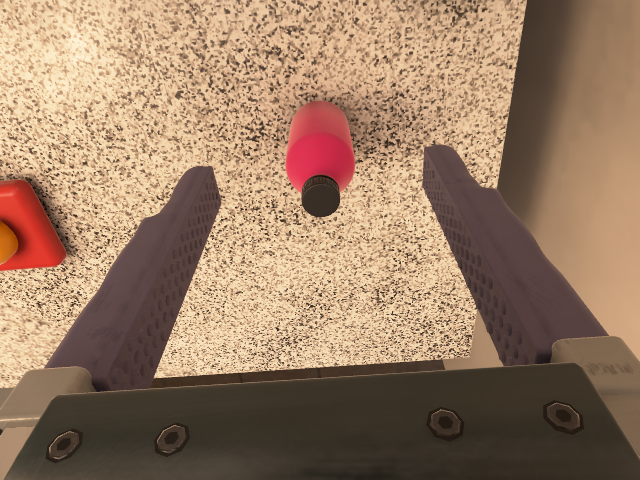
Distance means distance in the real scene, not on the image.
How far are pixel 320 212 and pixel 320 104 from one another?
0.129 m

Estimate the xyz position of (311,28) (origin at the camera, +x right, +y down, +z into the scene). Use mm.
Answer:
(-7, -174, 347)

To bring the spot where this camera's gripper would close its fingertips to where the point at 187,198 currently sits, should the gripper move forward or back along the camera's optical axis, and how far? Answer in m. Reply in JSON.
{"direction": "back", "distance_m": 0.025}

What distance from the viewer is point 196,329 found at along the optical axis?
0.542 metres

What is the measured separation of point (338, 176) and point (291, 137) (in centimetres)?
6.1

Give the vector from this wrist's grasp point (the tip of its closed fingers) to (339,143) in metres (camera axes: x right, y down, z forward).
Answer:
(0.015, -0.045, 0.141)

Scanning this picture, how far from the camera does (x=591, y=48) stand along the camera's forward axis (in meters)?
0.459

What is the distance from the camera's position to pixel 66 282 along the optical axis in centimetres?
49.7

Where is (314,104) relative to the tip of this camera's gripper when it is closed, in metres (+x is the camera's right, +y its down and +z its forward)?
(-0.004, -0.093, 0.201)

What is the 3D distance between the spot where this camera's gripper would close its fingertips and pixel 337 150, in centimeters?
14.4

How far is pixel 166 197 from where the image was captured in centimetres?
43.4

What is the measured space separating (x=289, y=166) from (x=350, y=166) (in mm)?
45

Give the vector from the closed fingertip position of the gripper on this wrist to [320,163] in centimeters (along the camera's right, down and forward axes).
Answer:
(0.1, -2.8, 12.9)

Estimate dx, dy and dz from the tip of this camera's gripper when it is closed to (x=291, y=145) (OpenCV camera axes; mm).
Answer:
(-21, -46, 150)

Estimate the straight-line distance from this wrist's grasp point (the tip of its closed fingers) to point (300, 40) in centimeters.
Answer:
23.4

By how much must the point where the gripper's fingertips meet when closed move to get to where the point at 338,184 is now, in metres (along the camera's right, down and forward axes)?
(0.014, -0.015, 0.138)

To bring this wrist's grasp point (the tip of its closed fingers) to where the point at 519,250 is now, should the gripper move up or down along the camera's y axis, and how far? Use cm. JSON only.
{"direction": "down", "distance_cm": 2.8}

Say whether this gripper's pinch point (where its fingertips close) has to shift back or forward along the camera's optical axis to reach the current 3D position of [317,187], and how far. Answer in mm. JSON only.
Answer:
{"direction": "forward", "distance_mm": 106}

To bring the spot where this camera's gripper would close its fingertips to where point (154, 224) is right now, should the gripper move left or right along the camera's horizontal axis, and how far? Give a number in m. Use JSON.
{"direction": "left", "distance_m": 0.050}

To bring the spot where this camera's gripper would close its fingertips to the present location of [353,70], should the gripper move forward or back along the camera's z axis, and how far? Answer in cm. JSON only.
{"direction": "forward", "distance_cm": 19.9}
